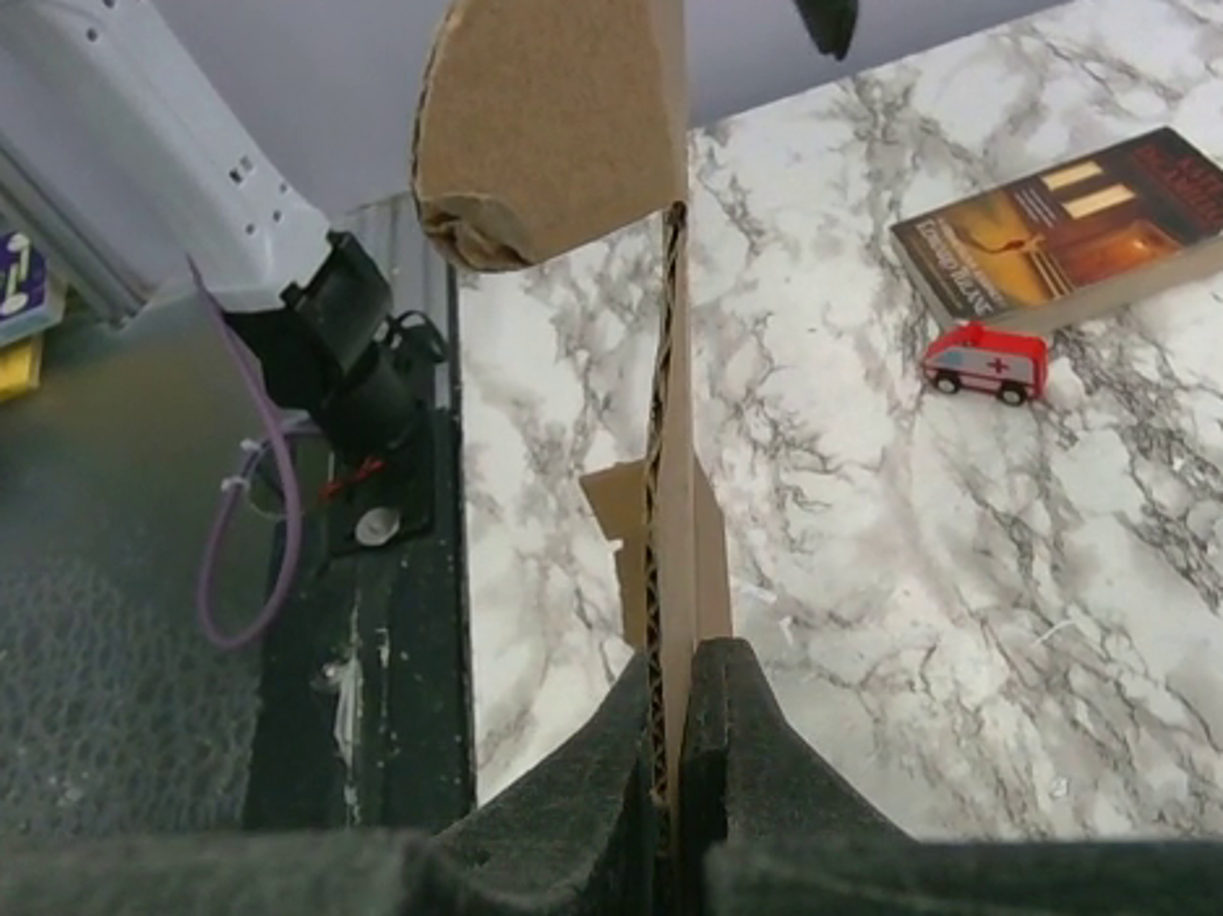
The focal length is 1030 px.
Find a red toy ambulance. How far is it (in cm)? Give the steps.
Location: (976, 356)
Opposite edges: (927, 351), (1046, 371)
Span in pixels = √((1046 − 927)² + (371 − 351)²) = 121 px
Real span ≈ 6.7 cm
Depth = focal length × real span ÷ span in pixels = 1030 × 6.7 ÷ 121 = 57.0 cm
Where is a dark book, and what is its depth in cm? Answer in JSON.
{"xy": [1138, 217], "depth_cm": 62.5}
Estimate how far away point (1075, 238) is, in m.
0.628
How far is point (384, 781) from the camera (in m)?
0.541
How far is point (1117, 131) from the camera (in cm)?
70.5
